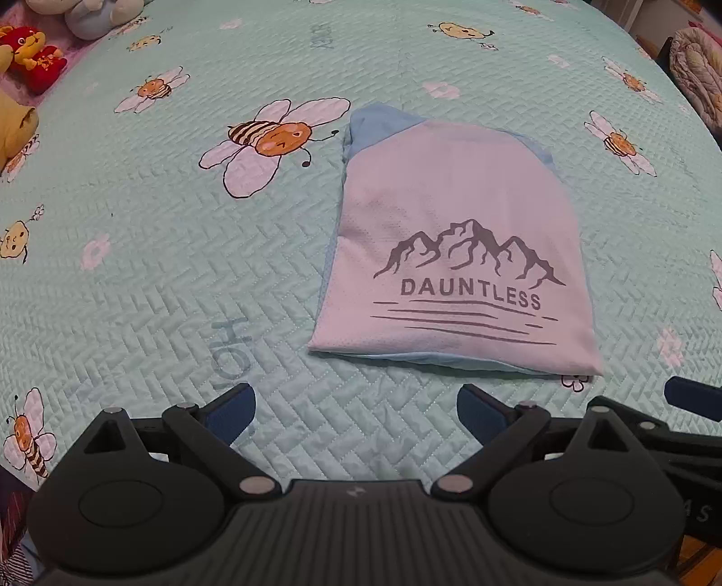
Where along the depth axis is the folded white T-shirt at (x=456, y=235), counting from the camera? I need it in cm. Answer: 25.9 cm.
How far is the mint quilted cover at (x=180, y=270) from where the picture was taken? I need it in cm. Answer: 28.6 cm.
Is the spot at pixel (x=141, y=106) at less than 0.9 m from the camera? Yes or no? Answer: Yes.
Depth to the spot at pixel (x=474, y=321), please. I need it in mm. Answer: 235 mm.
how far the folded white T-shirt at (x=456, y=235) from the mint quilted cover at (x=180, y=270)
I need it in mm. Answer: 249 mm.
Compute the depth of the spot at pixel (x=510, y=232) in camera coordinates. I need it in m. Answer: 0.262 m.
